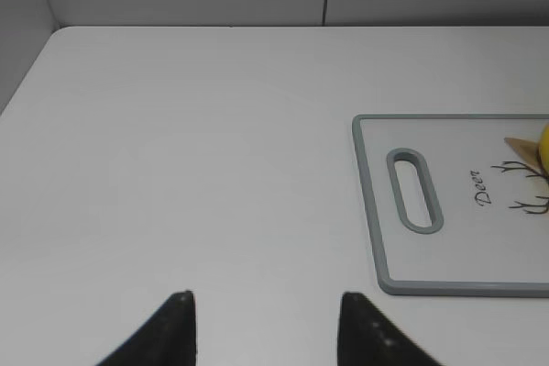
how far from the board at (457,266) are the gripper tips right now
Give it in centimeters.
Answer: 31.7 cm from the fingertips.
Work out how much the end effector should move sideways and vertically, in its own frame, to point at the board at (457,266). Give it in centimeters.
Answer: Move 16.7 cm to the right and 11.2 cm down.
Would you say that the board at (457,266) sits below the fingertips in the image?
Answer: No.
